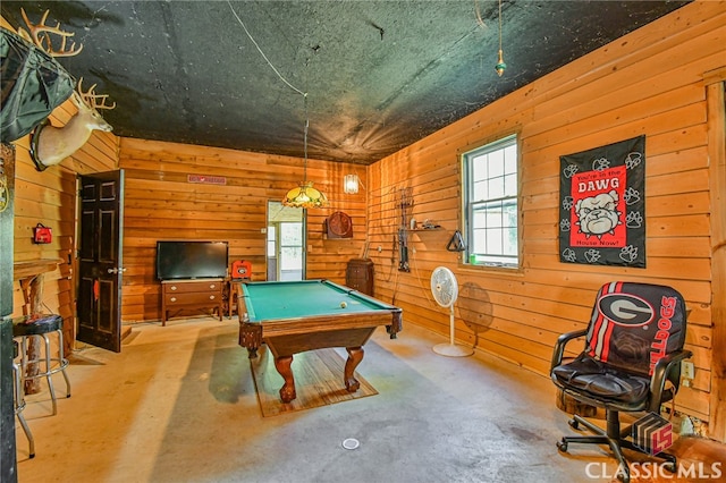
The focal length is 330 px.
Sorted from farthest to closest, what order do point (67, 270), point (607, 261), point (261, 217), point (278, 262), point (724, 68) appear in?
point (278, 262) > point (261, 217) > point (67, 270) > point (607, 261) > point (724, 68)

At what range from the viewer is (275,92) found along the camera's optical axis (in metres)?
3.55

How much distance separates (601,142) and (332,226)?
4.37 m

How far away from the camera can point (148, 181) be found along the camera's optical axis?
5.23 metres

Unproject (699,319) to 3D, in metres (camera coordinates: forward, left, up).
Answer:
(2.18, -2.20, -0.51)

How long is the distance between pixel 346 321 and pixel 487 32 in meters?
2.43

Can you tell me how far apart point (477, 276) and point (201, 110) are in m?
3.90

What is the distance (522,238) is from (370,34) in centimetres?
237

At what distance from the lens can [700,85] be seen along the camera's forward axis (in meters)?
2.17

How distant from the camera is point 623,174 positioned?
255cm

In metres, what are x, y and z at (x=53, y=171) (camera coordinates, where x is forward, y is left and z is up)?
(3.37, 3.13, 0.71)

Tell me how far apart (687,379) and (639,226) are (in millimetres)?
1064

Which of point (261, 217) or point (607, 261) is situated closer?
point (607, 261)

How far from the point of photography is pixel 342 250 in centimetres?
650

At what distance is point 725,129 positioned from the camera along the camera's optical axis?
6.83ft

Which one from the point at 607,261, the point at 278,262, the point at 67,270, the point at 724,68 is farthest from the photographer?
the point at 278,262

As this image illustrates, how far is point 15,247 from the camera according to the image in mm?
2699

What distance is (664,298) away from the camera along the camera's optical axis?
207 cm

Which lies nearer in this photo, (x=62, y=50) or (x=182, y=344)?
(x=62, y=50)

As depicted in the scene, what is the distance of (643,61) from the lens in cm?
246

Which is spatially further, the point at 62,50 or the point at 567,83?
the point at 567,83

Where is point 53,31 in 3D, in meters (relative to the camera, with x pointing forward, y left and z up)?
(2.13, 1.98, 1.35)

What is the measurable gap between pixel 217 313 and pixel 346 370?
350 centimetres
